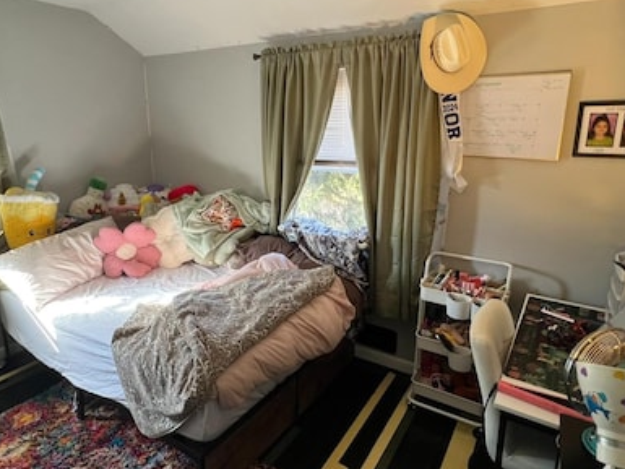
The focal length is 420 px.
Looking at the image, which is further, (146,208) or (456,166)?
(146,208)

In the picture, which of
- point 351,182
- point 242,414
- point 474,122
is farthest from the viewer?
point 351,182

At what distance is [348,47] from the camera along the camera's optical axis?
245 cm

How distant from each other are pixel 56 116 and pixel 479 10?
9.11ft

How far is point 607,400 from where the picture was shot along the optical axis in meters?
0.87

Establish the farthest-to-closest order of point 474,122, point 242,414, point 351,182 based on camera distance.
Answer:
point 351,182 → point 474,122 → point 242,414

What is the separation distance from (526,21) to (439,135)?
648 mm

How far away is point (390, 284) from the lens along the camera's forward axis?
259 cm

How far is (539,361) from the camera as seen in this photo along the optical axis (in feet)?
5.46

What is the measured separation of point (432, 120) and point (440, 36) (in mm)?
417

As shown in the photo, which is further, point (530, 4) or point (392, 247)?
point (392, 247)

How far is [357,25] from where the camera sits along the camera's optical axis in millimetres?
2435

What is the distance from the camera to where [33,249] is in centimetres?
244

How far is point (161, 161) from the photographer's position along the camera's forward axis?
3555mm

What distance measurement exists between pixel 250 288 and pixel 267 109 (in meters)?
1.27

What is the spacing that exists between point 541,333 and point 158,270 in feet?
7.22

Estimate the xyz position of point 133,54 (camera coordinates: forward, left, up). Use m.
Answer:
(3.31, 1.48, 1.49)

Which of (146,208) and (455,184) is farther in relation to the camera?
(146,208)

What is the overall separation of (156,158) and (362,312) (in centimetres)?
223

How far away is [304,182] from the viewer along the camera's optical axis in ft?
9.01

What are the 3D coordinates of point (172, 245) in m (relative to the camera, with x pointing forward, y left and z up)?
(2.87, 0.98, -0.08)

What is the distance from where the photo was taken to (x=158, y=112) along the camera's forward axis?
3444 mm

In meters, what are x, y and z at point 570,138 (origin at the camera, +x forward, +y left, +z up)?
(2.11, -1.23, 0.46)
